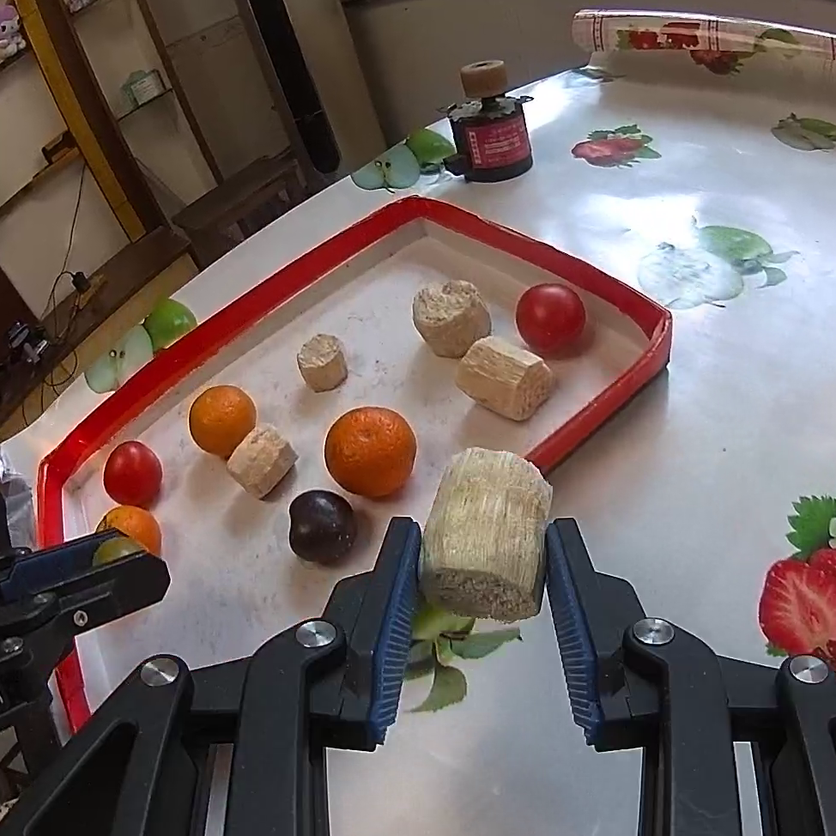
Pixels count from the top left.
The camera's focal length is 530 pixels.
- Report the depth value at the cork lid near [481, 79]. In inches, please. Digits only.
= 12.9
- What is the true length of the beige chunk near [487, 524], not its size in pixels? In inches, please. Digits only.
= 1.5
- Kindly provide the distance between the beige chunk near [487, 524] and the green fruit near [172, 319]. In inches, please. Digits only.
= 12.3
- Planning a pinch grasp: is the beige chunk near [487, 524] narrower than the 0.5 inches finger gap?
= no
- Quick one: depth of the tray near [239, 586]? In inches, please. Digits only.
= 7.6
